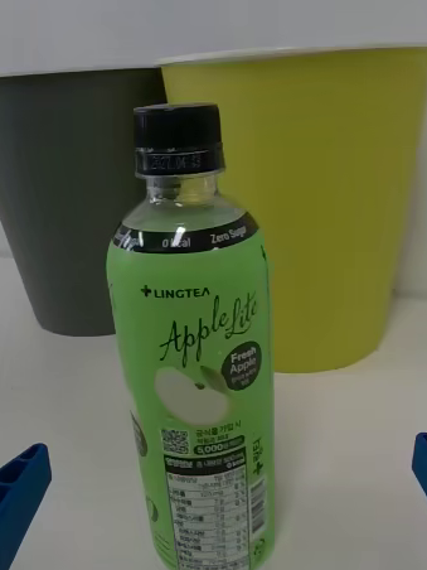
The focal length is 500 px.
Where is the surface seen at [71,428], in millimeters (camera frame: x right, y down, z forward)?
(-99, 100, 344)

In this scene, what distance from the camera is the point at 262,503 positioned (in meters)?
0.215

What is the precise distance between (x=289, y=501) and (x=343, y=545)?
0.127 ft

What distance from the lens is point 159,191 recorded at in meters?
0.171

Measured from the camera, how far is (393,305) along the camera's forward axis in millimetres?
493

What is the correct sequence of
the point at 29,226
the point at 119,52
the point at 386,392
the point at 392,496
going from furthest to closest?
the point at 119,52 > the point at 29,226 > the point at 386,392 > the point at 392,496

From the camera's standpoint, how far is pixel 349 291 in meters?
0.365

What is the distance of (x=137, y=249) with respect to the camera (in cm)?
16.8

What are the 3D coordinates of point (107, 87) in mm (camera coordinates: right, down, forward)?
(-77, -144, 373)

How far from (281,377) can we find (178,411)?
0.214m

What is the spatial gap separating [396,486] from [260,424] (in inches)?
4.88

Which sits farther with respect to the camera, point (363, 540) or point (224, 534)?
point (363, 540)

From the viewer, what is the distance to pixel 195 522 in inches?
8.13

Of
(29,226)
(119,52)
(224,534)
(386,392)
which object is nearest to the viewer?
(224,534)

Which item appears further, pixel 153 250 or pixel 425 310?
pixel 425 310

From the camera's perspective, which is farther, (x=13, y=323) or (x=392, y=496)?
(x=13, y=323)

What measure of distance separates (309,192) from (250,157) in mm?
45

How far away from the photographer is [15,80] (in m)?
0.363

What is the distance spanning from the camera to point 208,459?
19.2 cm

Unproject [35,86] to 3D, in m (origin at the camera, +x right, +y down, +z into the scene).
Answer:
(-0.127, -0.142, 0.364)

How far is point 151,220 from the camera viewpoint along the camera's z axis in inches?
6.72

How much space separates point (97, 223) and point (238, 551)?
28.9cm

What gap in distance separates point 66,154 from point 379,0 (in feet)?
0.960
